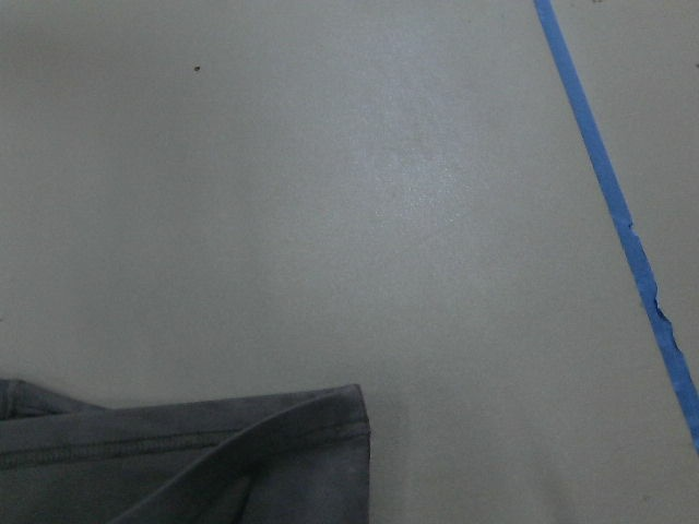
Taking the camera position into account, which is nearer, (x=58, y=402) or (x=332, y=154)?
(x=58, y=402)

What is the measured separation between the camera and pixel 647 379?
0.788 ft

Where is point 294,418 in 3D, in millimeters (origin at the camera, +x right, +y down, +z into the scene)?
(-26, 72, 231)

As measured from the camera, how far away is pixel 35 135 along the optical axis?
0.297m

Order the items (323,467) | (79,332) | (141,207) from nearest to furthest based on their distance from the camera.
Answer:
(323,467) < (79,332) < (141,207)

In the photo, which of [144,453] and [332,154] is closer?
[144,453]

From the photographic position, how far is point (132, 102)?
0.992 feet

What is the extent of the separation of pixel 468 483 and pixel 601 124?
0.207m

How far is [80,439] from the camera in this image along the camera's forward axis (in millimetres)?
236

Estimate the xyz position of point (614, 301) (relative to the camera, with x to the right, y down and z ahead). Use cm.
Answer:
(13.2, 2.1, 25.3)

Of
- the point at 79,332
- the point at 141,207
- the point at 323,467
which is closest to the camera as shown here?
the point at 323,467

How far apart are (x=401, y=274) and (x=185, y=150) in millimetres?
143

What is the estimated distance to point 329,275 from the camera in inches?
10.34

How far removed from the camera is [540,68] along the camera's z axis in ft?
0.987

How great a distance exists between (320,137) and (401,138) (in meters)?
0.046

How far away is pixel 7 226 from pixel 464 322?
0.253m

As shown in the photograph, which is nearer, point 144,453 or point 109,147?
point 144,453

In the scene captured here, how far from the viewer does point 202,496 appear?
0.717 ft

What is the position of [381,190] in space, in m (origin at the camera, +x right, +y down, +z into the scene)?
(0.017, -0.039, 0.278)

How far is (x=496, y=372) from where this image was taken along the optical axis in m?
0.244

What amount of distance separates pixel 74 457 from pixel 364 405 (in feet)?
0.448

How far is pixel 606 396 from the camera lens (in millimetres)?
239

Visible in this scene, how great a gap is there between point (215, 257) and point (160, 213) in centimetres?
4.2
